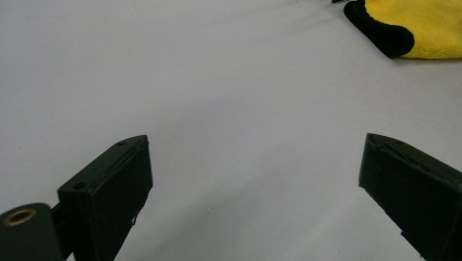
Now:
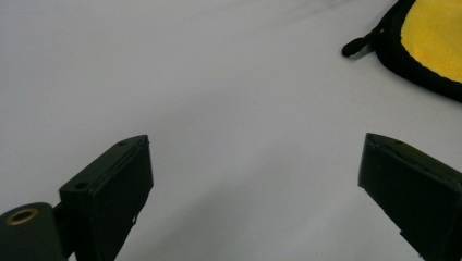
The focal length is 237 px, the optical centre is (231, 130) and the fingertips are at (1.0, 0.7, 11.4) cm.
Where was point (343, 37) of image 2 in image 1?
[354, 45]
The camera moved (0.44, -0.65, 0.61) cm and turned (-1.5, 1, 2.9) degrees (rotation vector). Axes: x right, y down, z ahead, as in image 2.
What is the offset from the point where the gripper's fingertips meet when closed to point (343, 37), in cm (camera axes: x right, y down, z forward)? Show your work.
Same point in image 1: (354, 45)
Lens distortion: small
Without the rotation = (354, 45) rotated by (1.5, -1, -2.9) degrees = (345, 33)
Disparity in y = 33 - 37 = -4 px, too small to triangulate
Estimated depth ≈ 25.9 cm
Right of the camera ≈ 12.4 cm
Down from the camera ≈ -10.3 cm
From the fingertips = (right, down, depth) - fingertips = (12.4, -10.3, 25.9) - (1.0, 0.7, 11.4) = (11.4, -11.0, 14.5) cm
Is that point where the fingertips would close? no
